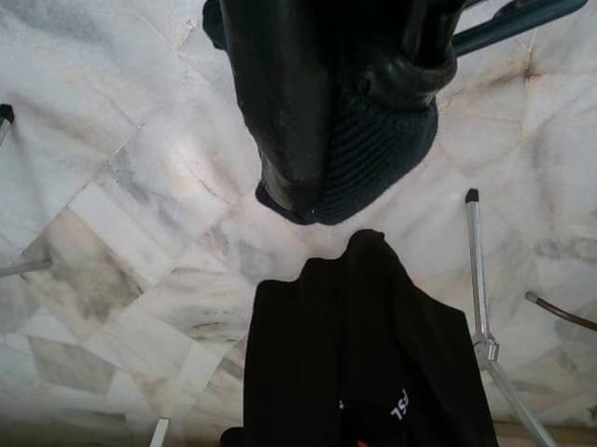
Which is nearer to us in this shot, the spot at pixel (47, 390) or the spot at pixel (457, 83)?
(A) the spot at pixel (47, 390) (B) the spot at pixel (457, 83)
B
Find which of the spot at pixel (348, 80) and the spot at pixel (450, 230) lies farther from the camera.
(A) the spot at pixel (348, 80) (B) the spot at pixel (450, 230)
B
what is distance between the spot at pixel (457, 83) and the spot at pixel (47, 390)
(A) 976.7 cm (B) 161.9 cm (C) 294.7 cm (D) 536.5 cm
B
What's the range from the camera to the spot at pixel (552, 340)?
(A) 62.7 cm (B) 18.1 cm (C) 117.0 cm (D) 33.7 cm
C
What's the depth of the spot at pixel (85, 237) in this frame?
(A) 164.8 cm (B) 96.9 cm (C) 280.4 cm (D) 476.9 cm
B
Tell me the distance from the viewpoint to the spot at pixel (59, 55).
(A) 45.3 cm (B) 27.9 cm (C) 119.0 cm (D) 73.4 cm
D
